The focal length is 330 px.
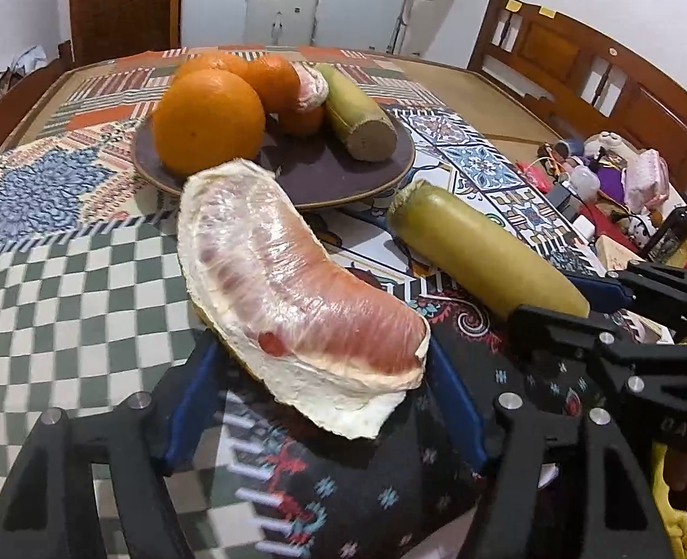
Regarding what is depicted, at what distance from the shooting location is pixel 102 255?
0.141 meters

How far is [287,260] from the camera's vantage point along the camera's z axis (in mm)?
111

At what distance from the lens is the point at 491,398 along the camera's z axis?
0.256 ft

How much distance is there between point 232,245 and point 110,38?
110.14 inches

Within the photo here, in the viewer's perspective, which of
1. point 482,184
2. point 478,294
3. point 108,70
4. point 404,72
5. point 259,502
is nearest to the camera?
point 259,502

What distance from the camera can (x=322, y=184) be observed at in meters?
0.188

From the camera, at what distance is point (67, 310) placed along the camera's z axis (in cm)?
11.7

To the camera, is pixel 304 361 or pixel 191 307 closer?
pixel 304 361

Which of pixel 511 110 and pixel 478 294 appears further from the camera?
pixel 511 110

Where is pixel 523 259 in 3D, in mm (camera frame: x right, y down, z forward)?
(83, -7, 138)

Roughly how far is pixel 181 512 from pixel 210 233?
0.100 metres

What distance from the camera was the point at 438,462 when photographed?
11.0 cm

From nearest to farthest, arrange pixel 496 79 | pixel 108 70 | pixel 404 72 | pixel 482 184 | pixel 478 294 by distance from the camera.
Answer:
pixel 478 294, pixel 482 184, pixel 108 70, pixel 404 72, pixel 496 79

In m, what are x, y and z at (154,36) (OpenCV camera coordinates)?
(-1.386, -1.763, 1.664)

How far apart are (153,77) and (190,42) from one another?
1174 mm

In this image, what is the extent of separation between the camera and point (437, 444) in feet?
0.375

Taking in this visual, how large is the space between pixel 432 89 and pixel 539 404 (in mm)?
1135

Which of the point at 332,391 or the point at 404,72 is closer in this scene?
the point at 332,391

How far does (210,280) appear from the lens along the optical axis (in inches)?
4.20

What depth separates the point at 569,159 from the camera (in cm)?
79.9

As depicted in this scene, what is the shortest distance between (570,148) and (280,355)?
3.648 ft

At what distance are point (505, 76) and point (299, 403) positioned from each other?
1.727 meters

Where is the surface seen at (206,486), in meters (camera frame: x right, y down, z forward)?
(-0.045, 0.072, 0.091)
